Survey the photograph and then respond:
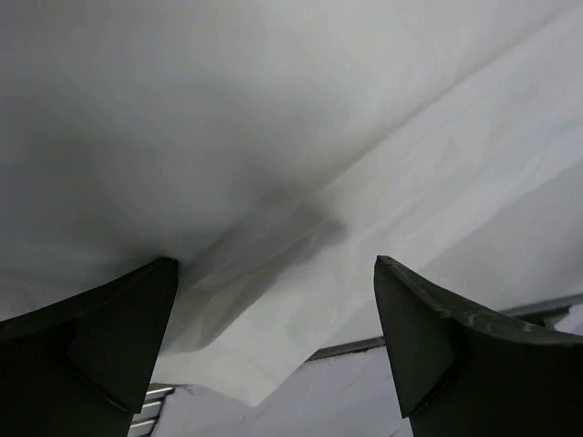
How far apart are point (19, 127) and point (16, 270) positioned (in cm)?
5.4

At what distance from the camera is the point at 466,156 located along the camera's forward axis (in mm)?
164

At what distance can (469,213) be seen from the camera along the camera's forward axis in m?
0.20

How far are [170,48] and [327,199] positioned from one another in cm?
8.3

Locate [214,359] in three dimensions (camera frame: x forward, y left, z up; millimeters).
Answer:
(207, 45, -82)

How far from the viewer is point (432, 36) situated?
113 mm

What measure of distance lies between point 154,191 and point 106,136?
0.076 ft

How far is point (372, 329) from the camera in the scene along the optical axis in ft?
0.90

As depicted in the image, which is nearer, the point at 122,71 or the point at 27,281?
the point at 122,71

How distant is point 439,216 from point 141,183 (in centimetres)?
15.1

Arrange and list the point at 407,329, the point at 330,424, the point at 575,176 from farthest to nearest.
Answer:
1. the point at 330,424
2. the point at 575,176
3. the point at 407,329

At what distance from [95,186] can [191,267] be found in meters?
0.05

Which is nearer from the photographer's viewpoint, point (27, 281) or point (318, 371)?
point (27, 281)

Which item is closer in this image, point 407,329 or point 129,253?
point 407,329

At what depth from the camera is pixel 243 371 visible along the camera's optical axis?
233 millimetres

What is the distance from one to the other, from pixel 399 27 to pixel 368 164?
0.05 m

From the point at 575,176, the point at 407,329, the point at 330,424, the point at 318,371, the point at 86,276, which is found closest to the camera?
the point at 407,329

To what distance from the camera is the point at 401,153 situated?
5.76 inches

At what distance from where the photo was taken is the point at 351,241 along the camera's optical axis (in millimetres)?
178

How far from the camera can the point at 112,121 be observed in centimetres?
9.3

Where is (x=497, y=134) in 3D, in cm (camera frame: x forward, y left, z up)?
(16.2, -9.2, 3.8)

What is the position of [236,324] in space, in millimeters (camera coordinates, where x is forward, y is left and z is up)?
(190, 29, -57)

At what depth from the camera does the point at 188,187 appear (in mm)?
118
